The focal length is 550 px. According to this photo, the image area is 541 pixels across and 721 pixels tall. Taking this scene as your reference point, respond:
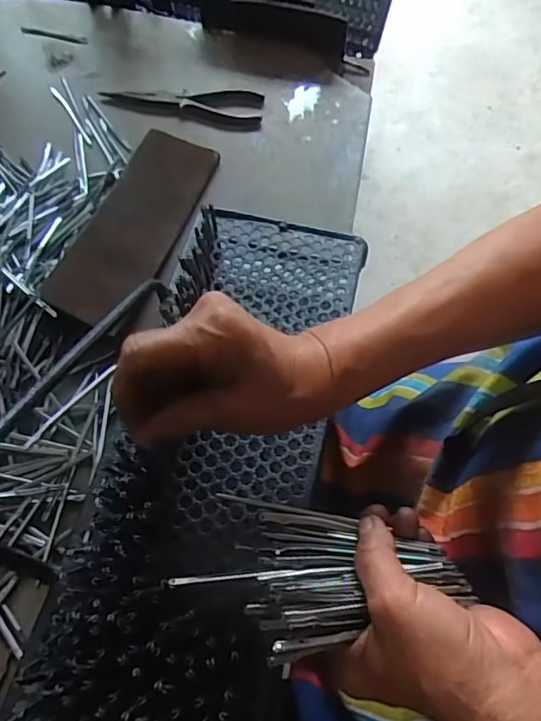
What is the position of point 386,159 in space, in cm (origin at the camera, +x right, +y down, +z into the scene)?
(28.1, -48.6, 133.3)

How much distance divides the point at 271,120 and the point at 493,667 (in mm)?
585

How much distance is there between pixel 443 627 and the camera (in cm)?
24.6

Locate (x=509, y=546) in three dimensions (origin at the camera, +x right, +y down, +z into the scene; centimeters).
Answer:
(13.2, 10.3, 30.4)

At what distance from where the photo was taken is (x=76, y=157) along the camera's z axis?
1.986 ft

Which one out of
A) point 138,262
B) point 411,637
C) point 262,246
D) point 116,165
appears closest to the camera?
point 411,637

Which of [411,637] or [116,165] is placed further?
[116,165]

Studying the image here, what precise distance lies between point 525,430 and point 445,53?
1538mm

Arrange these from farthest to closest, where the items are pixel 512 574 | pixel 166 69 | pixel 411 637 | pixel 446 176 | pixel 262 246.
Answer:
pixel 446 176, pixel 166 69, pixel 262 246, pixel 512 574, pixel 411 637

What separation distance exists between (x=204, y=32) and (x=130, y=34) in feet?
0.309

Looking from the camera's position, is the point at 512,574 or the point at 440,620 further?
the point at 512,574

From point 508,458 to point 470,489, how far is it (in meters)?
0.047

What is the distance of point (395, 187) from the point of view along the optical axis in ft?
4.213

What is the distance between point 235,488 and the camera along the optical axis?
0.369m

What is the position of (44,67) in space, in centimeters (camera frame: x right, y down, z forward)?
(-27.5, -35.8, 67.1)

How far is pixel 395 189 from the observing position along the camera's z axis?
50.45 inches

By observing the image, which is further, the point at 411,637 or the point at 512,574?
the point at 512,574

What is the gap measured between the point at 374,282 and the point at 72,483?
0.828 metres

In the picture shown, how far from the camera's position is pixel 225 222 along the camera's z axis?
476mm

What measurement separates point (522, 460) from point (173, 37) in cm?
65.6

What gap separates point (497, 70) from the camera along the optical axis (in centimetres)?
152.2

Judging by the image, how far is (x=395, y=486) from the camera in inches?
17.80

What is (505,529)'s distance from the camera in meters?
0.311
